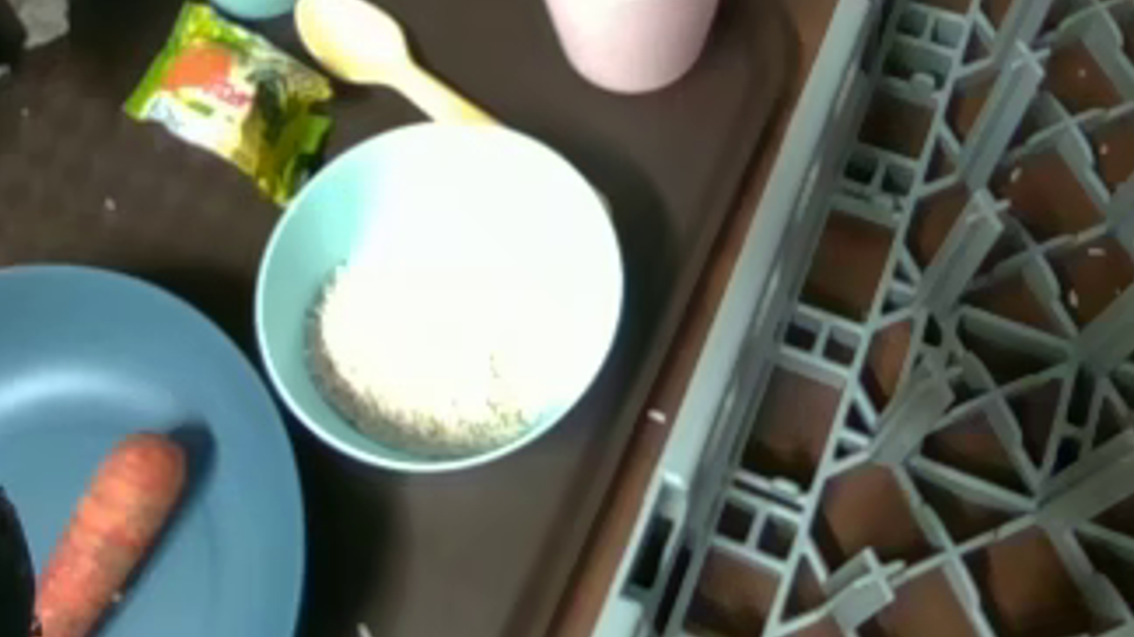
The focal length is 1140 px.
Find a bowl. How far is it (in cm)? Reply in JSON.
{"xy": [453, 204], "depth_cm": 41.1}
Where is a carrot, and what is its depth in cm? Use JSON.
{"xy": [134, 488], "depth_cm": 36.8}
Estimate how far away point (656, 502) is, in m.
0.29
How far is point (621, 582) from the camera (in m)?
0.28
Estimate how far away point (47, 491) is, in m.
0.39
